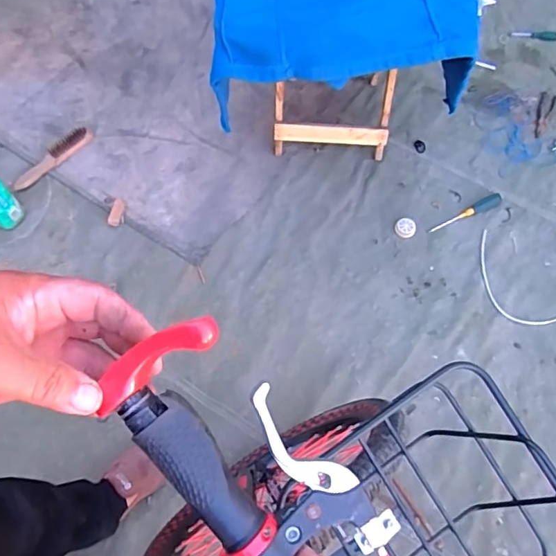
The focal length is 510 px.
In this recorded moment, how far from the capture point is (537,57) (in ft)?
4.764

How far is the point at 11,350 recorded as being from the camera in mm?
255

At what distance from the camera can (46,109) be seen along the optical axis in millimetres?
1524

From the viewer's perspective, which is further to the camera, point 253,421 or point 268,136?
point 268,136

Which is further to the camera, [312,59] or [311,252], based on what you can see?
[311,252]

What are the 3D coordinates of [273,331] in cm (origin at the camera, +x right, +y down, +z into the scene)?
(-1.0, 13.0, 123.8)

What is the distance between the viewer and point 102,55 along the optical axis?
1606 millimetres

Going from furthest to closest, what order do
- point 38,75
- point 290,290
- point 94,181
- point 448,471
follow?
1. point 38,75
2. point 94,181
3. point 290,290
4. point 448,471

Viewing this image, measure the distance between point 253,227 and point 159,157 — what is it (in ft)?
1.178

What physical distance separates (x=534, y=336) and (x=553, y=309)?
0.283ft

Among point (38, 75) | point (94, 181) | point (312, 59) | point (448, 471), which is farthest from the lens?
point (38, 75)

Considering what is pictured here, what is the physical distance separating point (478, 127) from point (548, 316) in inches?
21.68

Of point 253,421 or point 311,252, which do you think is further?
point 311,252

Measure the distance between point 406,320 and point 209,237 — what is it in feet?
1.784

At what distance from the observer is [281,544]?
0.960 feet

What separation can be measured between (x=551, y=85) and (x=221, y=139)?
0.938m

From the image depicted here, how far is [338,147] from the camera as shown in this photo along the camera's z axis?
1389 millimetres

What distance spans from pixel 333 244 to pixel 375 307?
0.196 meters

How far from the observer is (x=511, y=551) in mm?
1026

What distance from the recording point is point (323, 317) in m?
1.237

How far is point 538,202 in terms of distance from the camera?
1.304 m

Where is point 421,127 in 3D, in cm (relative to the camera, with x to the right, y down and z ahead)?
(40.0, -41.9, 141.4)

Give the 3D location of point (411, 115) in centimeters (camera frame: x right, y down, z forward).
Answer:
(37.5, -45.6, 142.2)
